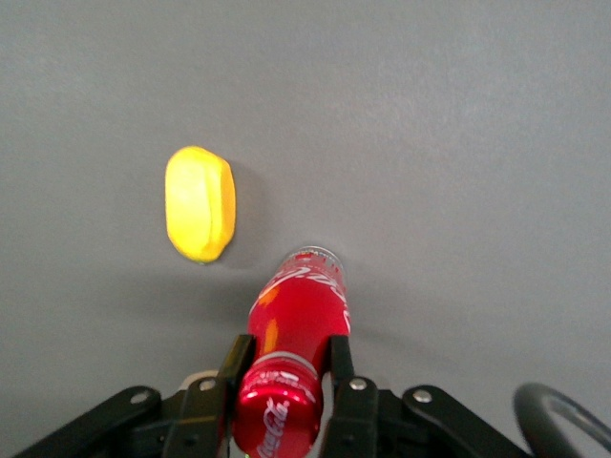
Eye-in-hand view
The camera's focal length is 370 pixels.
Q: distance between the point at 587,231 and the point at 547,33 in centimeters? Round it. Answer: Around 15 cm.
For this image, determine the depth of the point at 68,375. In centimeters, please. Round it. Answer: Around 31 cm.
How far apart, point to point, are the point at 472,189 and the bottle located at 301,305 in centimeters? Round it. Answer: Around 19 cm.
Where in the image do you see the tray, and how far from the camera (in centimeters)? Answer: I don't see any tray in this image.
